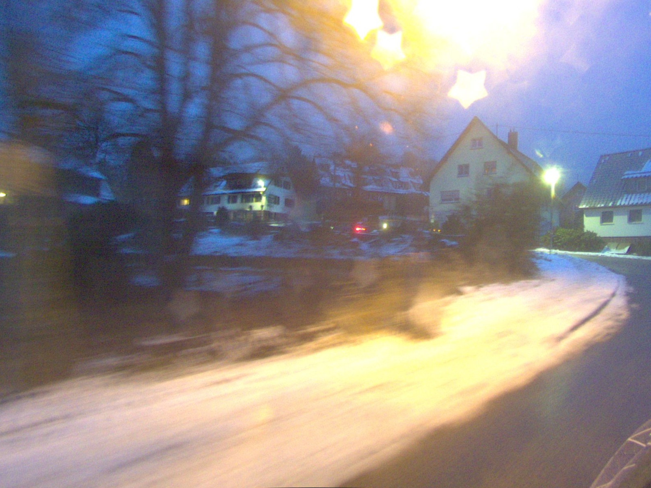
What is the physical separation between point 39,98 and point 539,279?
1221 centimetres

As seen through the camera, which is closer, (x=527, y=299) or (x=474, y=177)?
(x=527, y=299)

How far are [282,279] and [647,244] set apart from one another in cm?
3555

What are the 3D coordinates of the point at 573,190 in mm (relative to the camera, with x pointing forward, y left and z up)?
(73203, -44252, 9333)

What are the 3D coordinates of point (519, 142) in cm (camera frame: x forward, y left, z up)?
(4921, -2337, 1178)

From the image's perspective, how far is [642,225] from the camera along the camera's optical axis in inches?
1309

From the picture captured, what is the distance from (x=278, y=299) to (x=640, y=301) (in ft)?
27.9

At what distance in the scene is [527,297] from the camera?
8.85 metres

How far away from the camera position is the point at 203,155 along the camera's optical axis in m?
11.9

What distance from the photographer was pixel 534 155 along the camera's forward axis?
4213 cm

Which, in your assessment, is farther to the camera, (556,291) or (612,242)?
(612,242)

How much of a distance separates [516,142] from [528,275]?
1684 inches

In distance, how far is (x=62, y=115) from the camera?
15.5 ft

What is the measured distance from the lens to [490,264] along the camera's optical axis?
37.0 feet

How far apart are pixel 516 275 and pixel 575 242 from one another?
27.6 metres

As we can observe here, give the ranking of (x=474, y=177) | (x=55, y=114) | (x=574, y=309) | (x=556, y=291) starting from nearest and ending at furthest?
(x=55, y=114) < (x=574, y=309) < (x=556, y=291) < (x=474, y=177)

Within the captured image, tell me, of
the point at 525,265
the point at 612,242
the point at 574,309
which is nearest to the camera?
the point at 574,309

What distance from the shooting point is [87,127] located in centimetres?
638

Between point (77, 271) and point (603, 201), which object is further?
point (603, 201)

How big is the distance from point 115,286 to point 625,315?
15309mm

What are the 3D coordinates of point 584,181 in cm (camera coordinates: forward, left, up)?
(7505, -4736, 1095)

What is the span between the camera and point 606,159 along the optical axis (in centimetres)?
3873

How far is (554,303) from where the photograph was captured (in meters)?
8.42
